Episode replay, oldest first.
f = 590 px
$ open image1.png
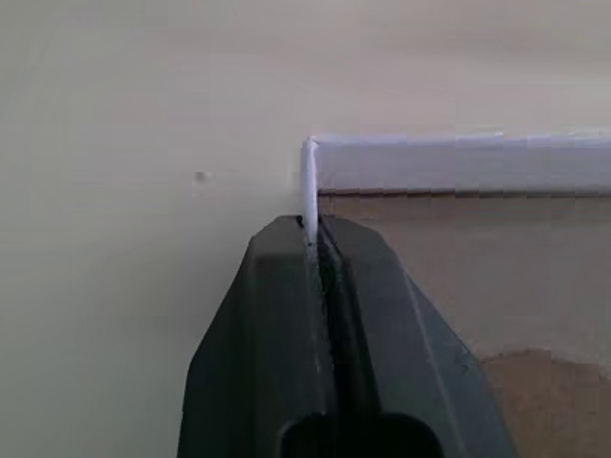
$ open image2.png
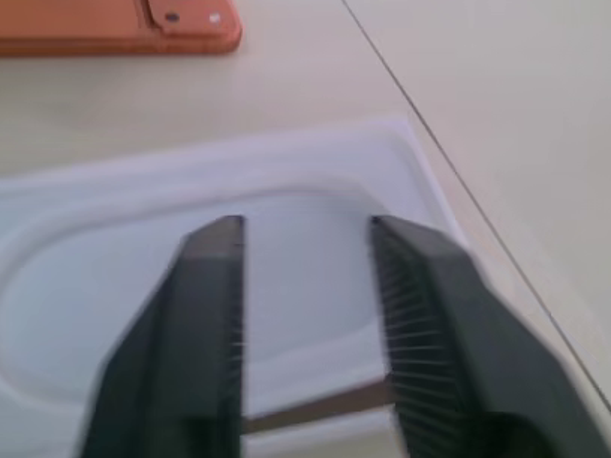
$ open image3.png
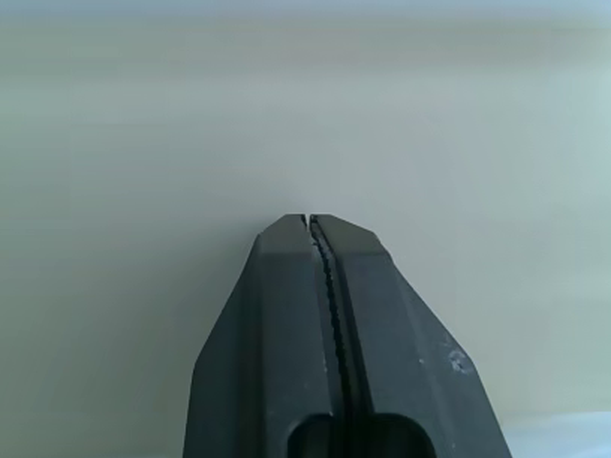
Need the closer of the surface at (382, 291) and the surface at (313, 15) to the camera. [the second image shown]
surface at (382, 291)
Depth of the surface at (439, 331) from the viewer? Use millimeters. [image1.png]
68
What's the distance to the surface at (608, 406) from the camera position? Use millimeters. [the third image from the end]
103
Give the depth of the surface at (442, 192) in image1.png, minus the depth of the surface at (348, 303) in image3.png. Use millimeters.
45
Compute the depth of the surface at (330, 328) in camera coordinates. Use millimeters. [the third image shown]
70
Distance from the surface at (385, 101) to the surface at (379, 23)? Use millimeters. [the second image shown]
69
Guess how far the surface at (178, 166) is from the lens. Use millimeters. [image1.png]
120
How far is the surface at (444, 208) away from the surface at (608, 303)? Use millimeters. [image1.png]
34
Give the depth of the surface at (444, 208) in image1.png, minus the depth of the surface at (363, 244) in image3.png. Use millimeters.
34
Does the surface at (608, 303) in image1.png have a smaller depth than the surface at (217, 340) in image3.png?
Nope
